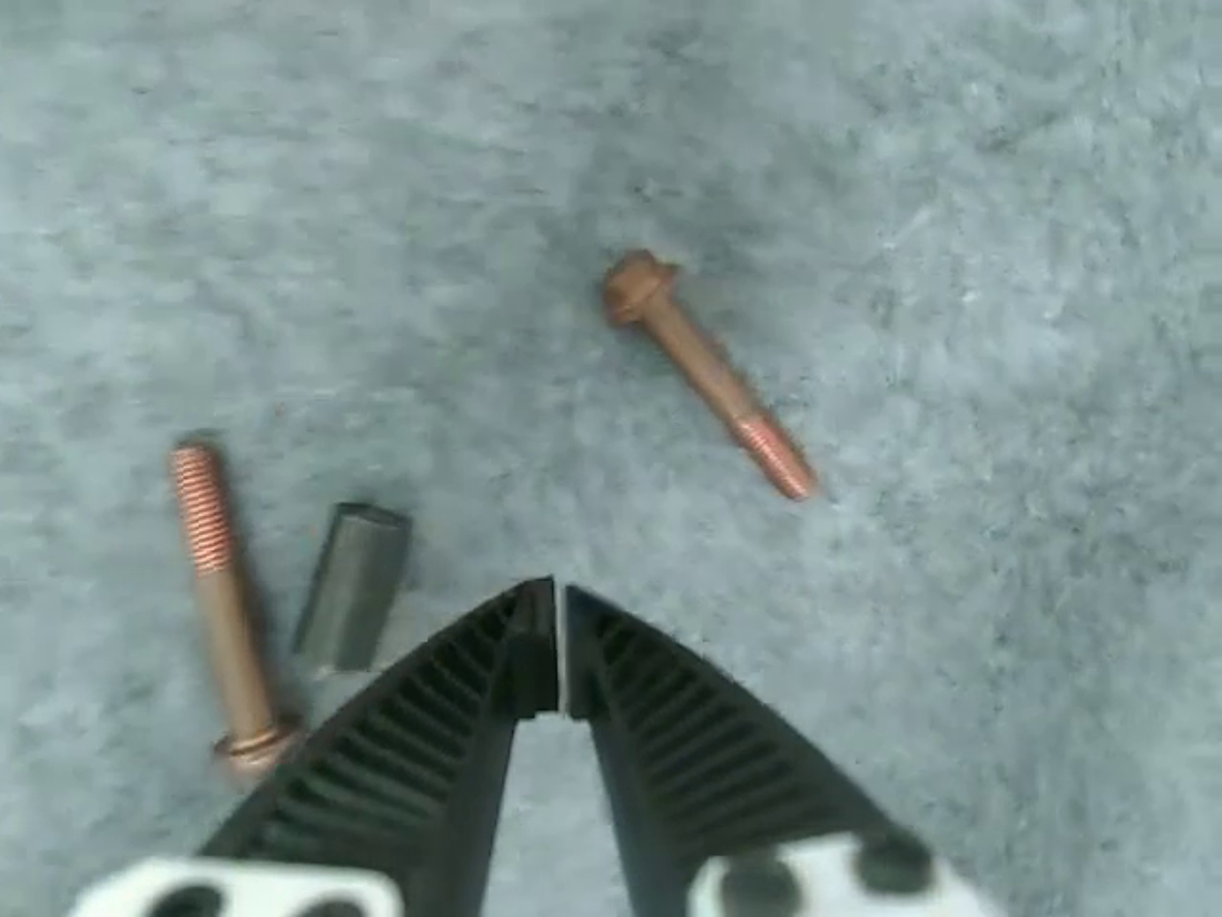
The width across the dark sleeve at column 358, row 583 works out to 1.8 cm.
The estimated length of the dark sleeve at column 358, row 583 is 3.6 cm.
